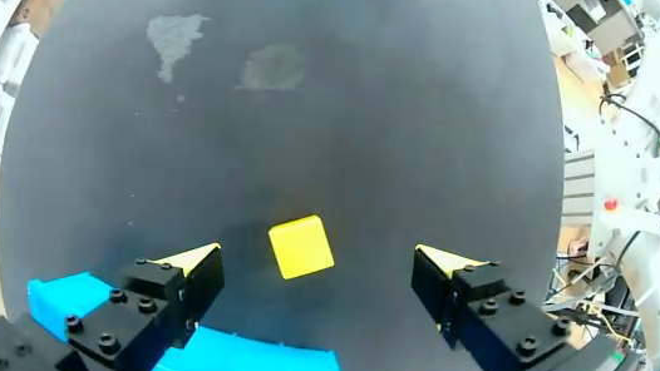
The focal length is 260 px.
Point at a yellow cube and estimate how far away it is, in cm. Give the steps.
Location: (301, 246)
Opposite edges: (273, 256), (326, 239)
Apparent size = sqrt((326 - 273)^2 + (256 - 239)^2) = 56 px
True size: about 3.1 cm
Depth = focal length * true size / apparent size = 260 * 3.1 / 56 = 14.4 cm
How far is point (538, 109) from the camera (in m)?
0.213
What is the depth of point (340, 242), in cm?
17.3
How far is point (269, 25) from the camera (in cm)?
19.8
